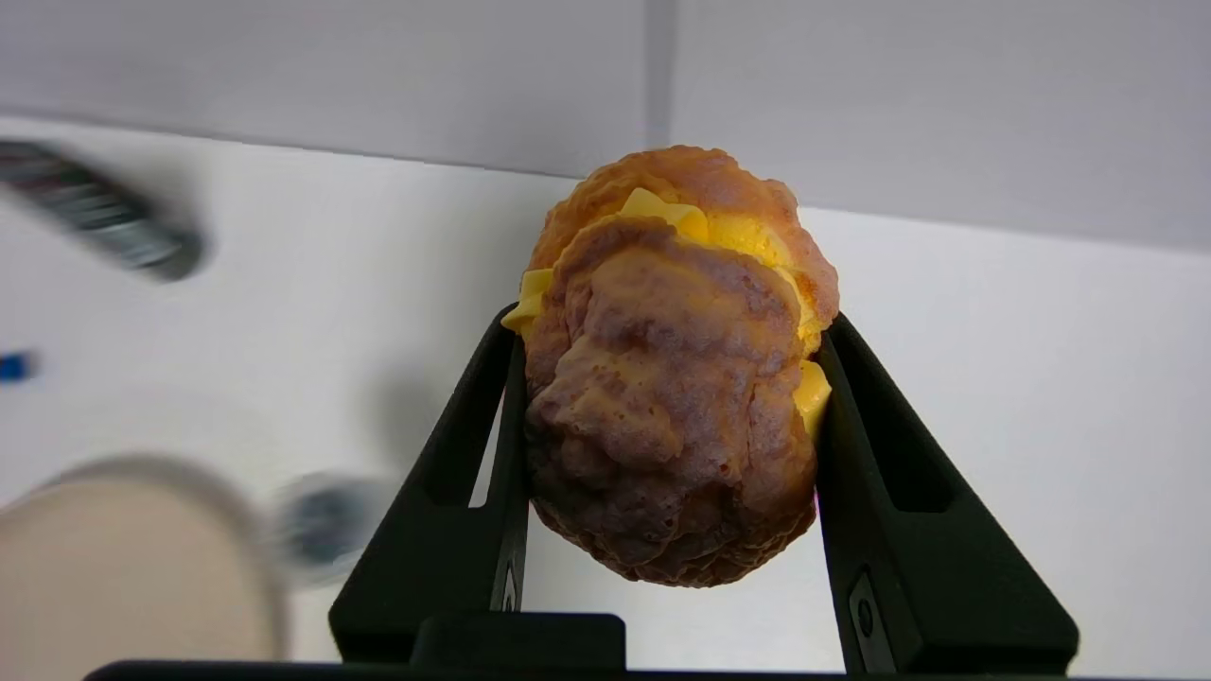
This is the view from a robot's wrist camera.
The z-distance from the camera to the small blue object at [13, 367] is 39.2cm.
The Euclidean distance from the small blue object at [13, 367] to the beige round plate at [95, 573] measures 15.1cm.
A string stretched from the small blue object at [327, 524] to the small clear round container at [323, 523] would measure 0.3cm.
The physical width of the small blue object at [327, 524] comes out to 4.3cm.
